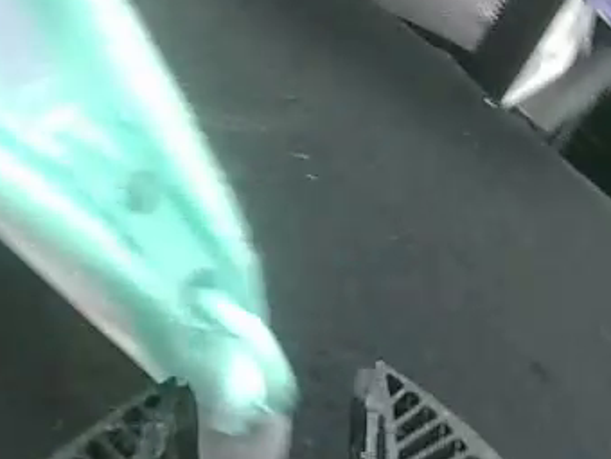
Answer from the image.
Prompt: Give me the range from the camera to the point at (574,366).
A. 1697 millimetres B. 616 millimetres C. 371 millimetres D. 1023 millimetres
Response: C

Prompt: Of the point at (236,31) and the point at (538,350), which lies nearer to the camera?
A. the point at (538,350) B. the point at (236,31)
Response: A

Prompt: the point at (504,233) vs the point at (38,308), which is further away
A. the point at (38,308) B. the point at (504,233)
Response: B

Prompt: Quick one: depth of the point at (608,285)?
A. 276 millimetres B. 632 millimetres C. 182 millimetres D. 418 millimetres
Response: D

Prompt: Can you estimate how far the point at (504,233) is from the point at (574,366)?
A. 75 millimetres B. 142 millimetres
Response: A

